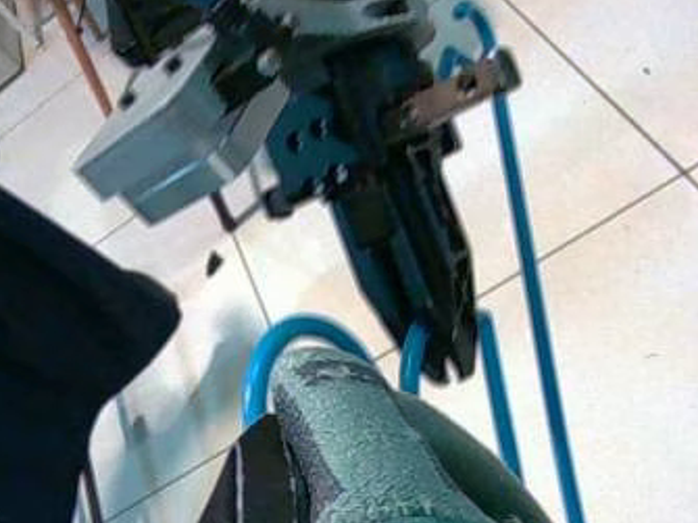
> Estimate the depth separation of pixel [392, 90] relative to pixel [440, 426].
12.2 cm.
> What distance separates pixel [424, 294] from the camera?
25.7 cm.
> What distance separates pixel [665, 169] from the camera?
109.8 cm.
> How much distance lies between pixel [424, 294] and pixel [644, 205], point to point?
89.5 cm.
